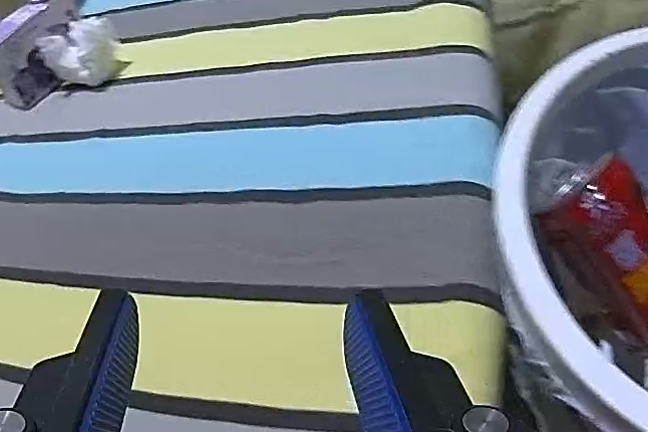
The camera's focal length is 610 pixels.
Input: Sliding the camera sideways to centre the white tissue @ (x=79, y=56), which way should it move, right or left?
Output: Left.
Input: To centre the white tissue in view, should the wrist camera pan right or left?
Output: Left.
